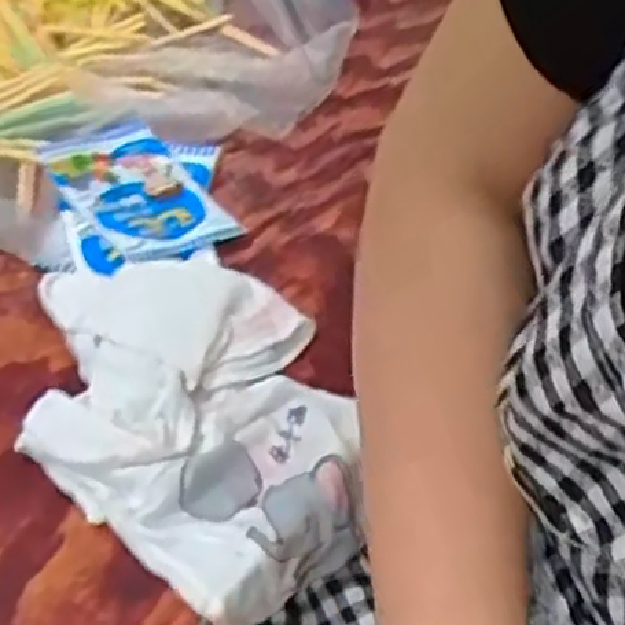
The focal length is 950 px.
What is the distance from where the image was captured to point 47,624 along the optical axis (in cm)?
33.5

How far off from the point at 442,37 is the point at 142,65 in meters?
0.282

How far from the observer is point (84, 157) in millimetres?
504

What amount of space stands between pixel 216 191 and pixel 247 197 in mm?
17

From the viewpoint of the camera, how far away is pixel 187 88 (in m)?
0.556

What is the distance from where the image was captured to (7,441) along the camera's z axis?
1.298 feet

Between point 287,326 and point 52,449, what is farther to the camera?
point 287,326

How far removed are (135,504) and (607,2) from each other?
0.775ft

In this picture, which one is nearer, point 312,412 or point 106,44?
point 312,412

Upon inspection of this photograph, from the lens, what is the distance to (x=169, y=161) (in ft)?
1.707

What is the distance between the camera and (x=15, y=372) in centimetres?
42.5

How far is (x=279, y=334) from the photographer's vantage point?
431 millimetres

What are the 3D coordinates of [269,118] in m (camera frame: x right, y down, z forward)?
(-0.024, -0.103, 0.537)

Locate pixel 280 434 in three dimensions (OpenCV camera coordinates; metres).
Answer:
(-0.013, 0.052, 0.398)

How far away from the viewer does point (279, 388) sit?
1.362ft

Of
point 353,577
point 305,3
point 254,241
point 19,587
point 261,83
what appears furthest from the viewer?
point 305,3

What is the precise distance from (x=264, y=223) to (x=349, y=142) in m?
0.084

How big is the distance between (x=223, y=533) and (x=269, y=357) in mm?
94

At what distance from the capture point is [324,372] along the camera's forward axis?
0.427 meters

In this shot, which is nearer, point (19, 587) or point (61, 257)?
point (19, 587)

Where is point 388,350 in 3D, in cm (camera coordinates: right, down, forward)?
(2.7, 1.4, 33.9)

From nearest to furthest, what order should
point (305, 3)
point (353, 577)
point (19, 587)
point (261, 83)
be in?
1. point (19, 587)
2. point (353, 577)
3. point (261, 83)
4. point (305, 3)

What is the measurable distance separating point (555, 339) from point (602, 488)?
0.045 meters
